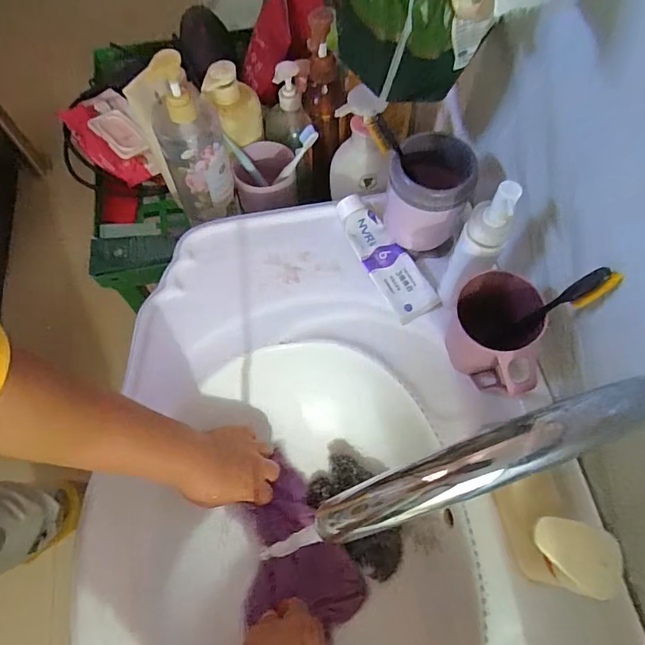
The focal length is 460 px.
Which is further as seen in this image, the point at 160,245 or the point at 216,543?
the point at 160,245

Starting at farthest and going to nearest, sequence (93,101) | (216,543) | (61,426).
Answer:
(93,101)
(216,543)
(61,426)

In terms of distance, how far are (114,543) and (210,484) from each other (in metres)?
0.114

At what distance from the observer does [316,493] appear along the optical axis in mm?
563

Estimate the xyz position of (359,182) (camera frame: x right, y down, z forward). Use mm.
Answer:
(48, -183, 593)

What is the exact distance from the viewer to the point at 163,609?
1.416 feet

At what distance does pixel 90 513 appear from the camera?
0.443 meters

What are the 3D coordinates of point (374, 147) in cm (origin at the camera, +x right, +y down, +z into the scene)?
(6.3, -21.4, 55.9)

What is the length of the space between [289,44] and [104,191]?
1.167 feet

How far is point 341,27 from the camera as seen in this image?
0.431m

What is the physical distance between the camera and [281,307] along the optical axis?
0.531 meters

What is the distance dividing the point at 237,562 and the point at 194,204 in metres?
0.441

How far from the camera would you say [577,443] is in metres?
0.176

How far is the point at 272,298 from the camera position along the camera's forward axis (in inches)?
21.09

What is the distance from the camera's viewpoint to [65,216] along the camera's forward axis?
164.7 cm

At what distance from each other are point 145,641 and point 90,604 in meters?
0.060

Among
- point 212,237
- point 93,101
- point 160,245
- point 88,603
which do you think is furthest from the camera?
point 93,101

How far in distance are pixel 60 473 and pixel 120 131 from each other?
25.38 inches

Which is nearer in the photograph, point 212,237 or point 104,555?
point 104,555

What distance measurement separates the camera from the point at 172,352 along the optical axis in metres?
0.507

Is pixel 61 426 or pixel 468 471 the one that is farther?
pixel 61 426

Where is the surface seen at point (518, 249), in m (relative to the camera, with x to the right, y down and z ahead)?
(0.201, -0.075, 0.466)

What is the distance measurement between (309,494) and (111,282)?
402 millimetres
